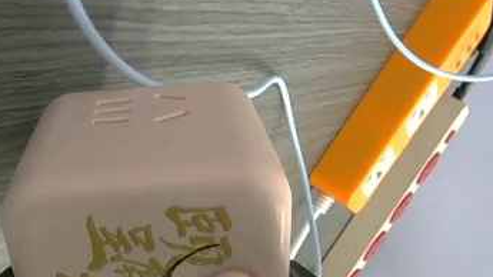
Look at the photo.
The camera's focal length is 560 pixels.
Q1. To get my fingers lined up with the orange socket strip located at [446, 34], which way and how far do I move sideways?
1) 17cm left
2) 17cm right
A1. 2) 17cm right

